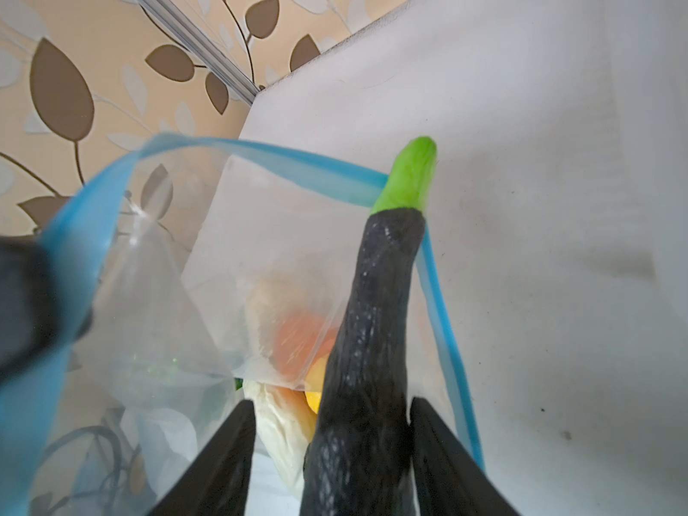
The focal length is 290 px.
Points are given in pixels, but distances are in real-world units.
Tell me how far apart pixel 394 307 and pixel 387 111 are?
33.6cm

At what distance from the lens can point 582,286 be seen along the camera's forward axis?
0.611 feet

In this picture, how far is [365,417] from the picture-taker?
7.8cm

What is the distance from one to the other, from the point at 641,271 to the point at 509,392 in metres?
0.100

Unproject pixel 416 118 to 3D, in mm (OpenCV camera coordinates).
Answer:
(82, -150, 328)

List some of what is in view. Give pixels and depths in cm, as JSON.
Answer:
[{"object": "dark eggplant", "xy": [373, 313], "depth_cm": 8.6}]

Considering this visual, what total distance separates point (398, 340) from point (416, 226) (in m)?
0.034

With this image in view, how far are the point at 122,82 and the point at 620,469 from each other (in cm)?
81.4

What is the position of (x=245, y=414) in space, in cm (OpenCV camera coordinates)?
(-2.9, 4.3, 8.5)

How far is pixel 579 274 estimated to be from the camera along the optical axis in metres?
0.189

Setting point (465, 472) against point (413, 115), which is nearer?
point (465, 472)

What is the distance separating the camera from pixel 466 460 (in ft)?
0.234

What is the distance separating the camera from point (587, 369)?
172 mm

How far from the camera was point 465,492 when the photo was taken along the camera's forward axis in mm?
63

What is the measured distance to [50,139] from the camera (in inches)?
18.51

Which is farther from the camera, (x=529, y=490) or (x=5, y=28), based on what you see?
(x=5, y=28)

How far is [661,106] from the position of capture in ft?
0.637

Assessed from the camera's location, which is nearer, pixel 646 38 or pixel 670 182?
pixel 670 182
